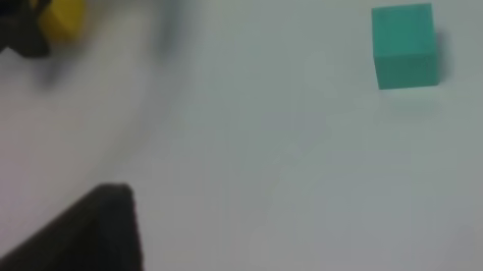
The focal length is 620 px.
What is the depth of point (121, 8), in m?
0.500
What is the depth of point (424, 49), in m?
0.388
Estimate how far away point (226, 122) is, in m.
0.420
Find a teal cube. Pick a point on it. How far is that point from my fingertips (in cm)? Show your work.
Where the fingertips would meet: pixel (341, 204), depth ≈ 12.0 cm
Teal cube: pixel (406, 58), depth ≈ 39.1 cm
Forward = object depth − fingertip depth = 39.1 − 12.0 = 27.1 cm
Right of the fingertips ≈ 4.7 cm
Down from the fingertips ≈ -2.4 cm
Distance = √(forward² + right² + down²) = √(27.1² + 4.7² + (-2.4)²) = 27.6 cm
